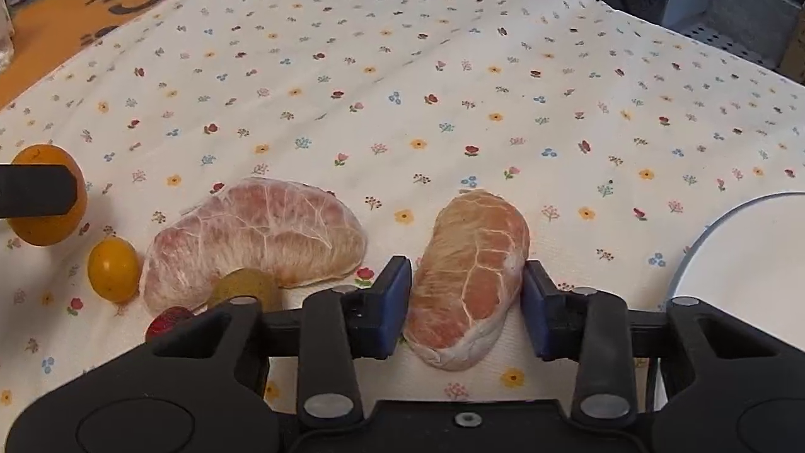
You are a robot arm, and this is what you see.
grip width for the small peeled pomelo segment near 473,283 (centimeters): 3.1
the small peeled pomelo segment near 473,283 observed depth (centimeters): 12.6
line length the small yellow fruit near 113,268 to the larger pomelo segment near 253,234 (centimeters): 5.9
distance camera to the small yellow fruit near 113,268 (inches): 5.2
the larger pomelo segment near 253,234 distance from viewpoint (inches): 6.2
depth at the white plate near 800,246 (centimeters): 15.9
